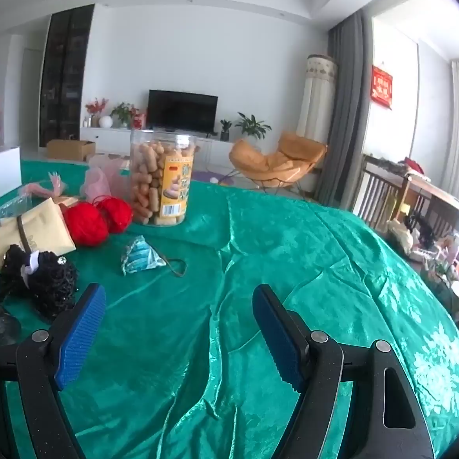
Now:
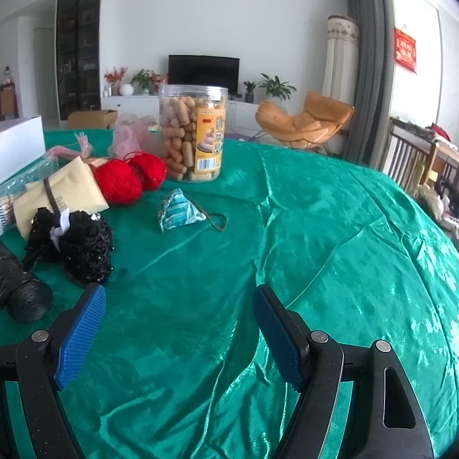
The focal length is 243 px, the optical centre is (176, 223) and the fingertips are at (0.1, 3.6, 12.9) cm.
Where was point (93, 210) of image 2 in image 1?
[61, 251]
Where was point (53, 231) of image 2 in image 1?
[23, 269]
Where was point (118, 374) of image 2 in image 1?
[80, 404]
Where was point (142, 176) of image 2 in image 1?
[108, 219]
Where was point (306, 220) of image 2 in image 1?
[265, 265]
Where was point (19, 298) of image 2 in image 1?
out of view
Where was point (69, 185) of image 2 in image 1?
[40, 225]
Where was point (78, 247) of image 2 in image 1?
[45, 287]
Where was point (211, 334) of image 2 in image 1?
[165, 372]
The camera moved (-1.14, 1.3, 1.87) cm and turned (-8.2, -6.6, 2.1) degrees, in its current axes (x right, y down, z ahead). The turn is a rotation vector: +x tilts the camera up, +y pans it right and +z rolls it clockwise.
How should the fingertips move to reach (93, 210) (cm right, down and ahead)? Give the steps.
Same point in image 1: (61, 251)
Lens distortion: too large to triangulate
Depth ≈ 27.0 cm
Right of the camera ≈ -9.6 cm
Down from the camera ≈ -1.5 cm
From the fingertips = (right, down, depth) - fingertips = (-9.6, -1.5, 27.0) - (0.1, 3.6, 12.9) = (-9.7, -5.1, 14.1) cm
Between the fingers? no
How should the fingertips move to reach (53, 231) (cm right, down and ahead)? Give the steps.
Same point in image 1: (23, 269)
Lens distortion: too large to triangulate
Depth ≈ 18.1 cm
Right of the camera ≈ -10.2 cm
Down from the camera ≈ 0.7 cm
From the fingertips = (right, down, depth) - fingertips = (-10.2, 0.7, 18.1) - (0.1, 3.6, 12.9) = (-10.3, -2.9, 5.2) cm
Between the fingers? no
